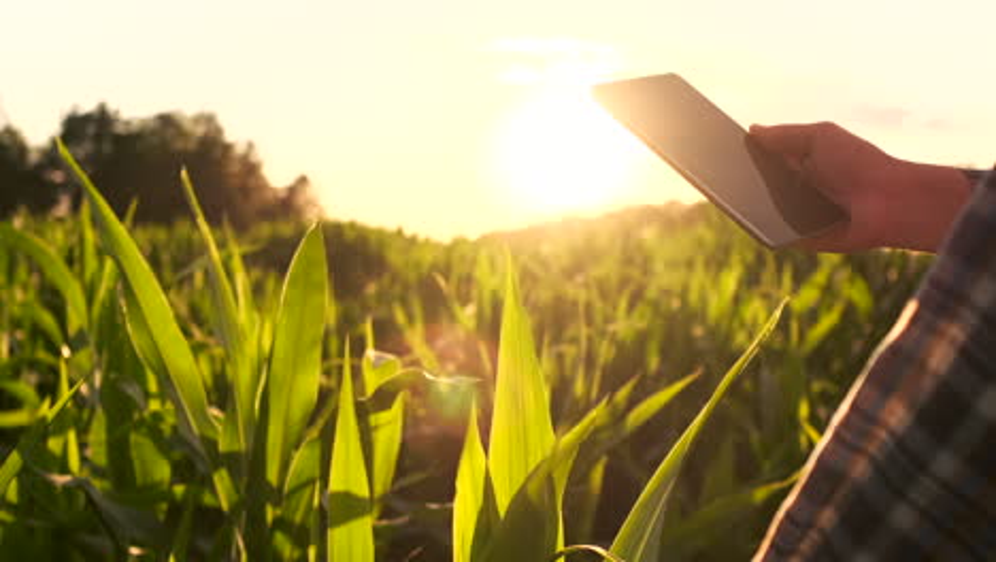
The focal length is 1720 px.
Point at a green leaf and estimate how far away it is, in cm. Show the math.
Position in the image: (152, 309)
Edge pixels: (60, 141), (213, 435)
Size in pixels = sqrt((213 - 60)^2 + (435 - 141)^2) = 331 px
Physical size: about 27.7 cm
Distance = focal length * physical size / size in pixels = 1720 * 27.7 / 331 = 143.9 cm
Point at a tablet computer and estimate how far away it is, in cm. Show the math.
Position in the image: (720, 158)
Edge pixels: (613, 81), (820, 233)
Size in pixels = sqrt((820 - 613)^2 + (233 - 81)^2) = 257 px
Physical size: about 21.5 cm
Distance = focal length * physical size / size in pixels = 1720 * 21.5 / 257 = 143.9 cm
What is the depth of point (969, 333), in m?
0.867
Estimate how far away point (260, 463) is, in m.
1.418
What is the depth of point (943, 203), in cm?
141.7
